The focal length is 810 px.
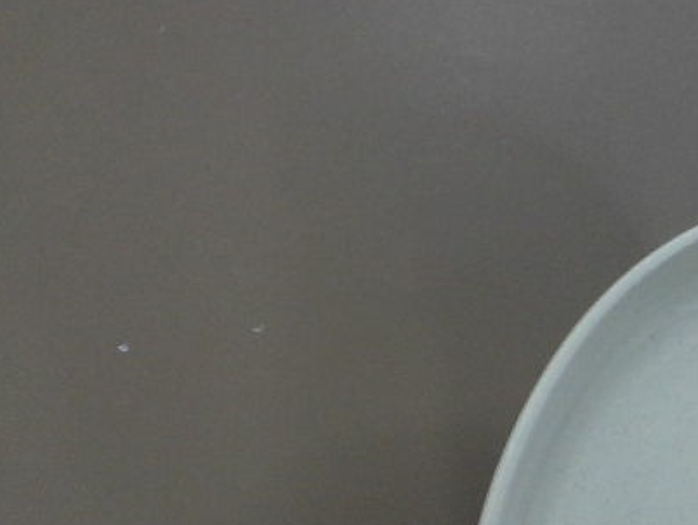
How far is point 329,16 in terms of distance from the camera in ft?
0.855

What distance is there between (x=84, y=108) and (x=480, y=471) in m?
0.166

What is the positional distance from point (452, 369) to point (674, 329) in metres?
0.085

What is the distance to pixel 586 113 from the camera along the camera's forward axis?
28.7 cm

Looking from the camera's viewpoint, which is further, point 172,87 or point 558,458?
point 172,87

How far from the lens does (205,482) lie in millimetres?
240

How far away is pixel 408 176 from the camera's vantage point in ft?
0.870

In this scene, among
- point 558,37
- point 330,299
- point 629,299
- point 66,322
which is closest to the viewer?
point 629,299

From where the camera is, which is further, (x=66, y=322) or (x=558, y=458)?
(x=66, y=322)

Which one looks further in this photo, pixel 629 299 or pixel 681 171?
pixel 681 171

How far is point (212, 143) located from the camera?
0.247 m

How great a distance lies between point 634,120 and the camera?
29.3 cm

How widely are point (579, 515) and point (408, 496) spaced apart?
76 millimetres

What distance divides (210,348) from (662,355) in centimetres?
12.7

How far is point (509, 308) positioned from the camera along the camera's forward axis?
27.3 centimetres

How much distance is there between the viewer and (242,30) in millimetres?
252

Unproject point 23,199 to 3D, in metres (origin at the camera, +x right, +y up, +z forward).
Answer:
(-0.090, 0.018, 0.231)

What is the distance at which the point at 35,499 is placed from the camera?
0.228 m

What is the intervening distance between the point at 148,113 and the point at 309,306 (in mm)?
75

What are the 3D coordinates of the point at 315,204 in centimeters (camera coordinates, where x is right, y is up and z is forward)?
(-1.1, 1.8, 25.5)

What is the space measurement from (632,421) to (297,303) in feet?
0.348

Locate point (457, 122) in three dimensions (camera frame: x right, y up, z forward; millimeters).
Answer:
(37, 48, 272)

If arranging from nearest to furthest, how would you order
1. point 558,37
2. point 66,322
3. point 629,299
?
1. point 629,299
2. point 66,322
3. point 558,37
